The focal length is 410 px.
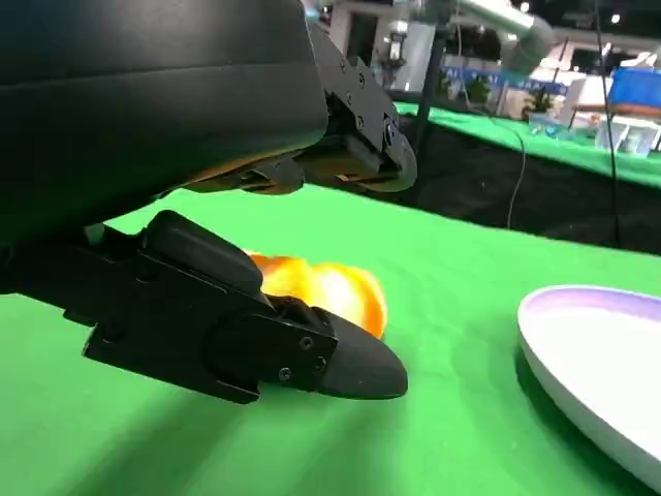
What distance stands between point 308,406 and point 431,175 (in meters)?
0.810

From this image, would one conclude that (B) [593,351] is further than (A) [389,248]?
No

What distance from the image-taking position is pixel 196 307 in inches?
3.40

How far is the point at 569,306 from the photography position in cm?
27.8

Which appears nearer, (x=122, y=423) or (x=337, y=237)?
(x=122, y=423)

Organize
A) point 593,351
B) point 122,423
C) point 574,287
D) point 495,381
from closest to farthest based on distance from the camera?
point 122,423 < point 495,381 < point 593,351 < point 574,287

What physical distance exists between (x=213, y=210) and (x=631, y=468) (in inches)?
14.85

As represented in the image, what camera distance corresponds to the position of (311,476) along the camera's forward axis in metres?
0.146

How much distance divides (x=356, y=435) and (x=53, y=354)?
0.144 m

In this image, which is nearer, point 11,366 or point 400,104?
point 11,366

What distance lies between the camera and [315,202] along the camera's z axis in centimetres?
50.4

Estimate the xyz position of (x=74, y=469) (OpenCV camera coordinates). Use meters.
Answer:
(-0.089, 0.075, 0.137)

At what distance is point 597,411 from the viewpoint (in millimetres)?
160

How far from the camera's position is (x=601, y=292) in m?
0.287

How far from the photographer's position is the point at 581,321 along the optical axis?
27.1 centimetres

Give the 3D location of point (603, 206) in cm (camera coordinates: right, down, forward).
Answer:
(56.5, -9.2, 85.2)

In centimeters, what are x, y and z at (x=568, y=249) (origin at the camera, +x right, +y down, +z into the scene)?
(26.8, 0.0, 46.7)

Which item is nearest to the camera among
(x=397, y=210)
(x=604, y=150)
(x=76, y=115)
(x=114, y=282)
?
(x=76, y=115)

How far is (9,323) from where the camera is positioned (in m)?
0.204

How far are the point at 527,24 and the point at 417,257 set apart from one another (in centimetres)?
136.3

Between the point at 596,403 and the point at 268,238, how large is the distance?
0.268 meters

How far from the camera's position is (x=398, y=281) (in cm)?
31.7

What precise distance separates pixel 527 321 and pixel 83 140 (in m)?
0.240
